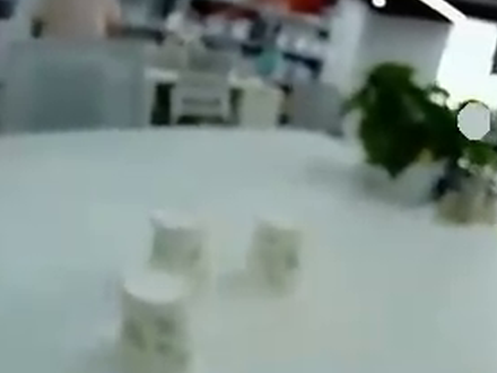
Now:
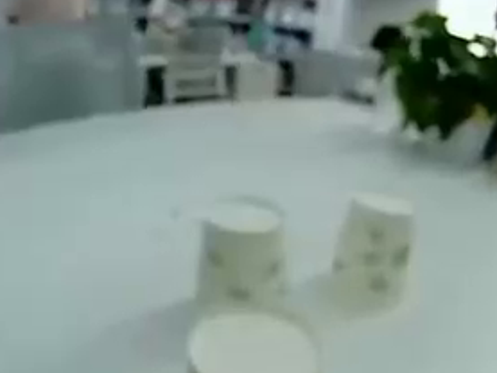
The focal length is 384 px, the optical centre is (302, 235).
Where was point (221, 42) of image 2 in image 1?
[230, 64]
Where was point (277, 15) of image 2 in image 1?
[289, 41]
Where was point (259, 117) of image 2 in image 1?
[247, 142]
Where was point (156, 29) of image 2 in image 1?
[171, 44]
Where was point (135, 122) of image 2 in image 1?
[137, 136]
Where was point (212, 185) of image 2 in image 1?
[184, 199]
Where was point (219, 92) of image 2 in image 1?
[223, 113]
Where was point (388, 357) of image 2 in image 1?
[271, 328]
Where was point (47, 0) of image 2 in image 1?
[72, 7]
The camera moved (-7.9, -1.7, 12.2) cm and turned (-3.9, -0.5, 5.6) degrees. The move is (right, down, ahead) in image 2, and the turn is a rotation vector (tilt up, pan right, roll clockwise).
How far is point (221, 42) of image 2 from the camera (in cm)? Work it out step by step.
In image 1: (230, 64)
Lens distortion: too large to triangulate
Depth by eye ≈ 291.5 cm
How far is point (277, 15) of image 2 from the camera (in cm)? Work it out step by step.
In image 1: (289, 41)
Lens distortion: too large to triangulate
Depth by eye ≈ 492.3 cm
